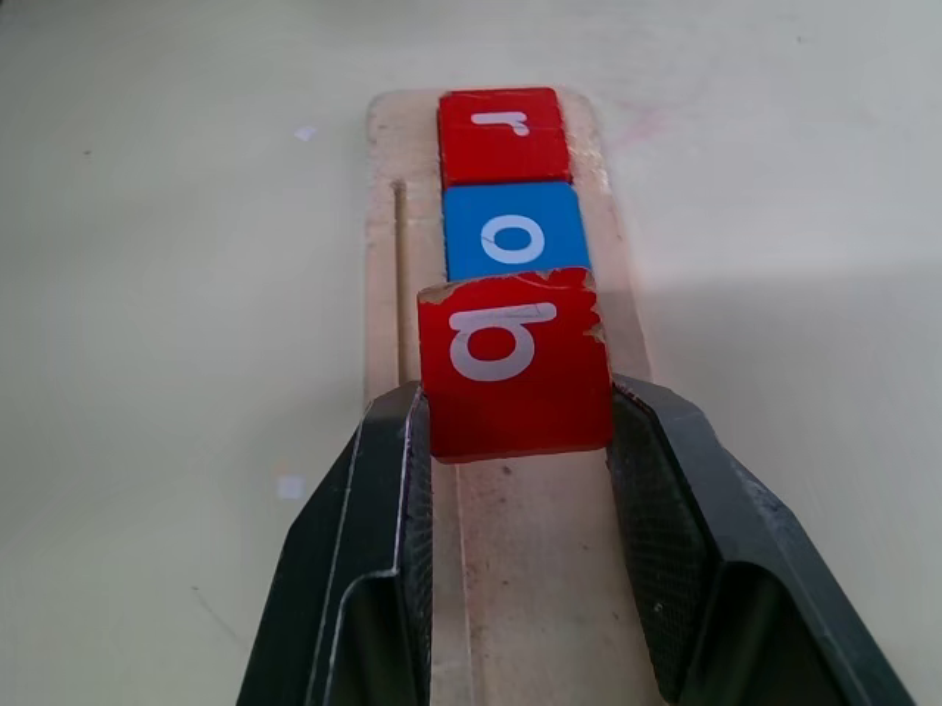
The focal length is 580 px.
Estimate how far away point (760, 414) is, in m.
0.118
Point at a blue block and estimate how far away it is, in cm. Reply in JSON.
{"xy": [505, 228], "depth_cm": 12.6}
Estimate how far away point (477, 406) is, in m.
0.093
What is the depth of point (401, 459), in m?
0.071
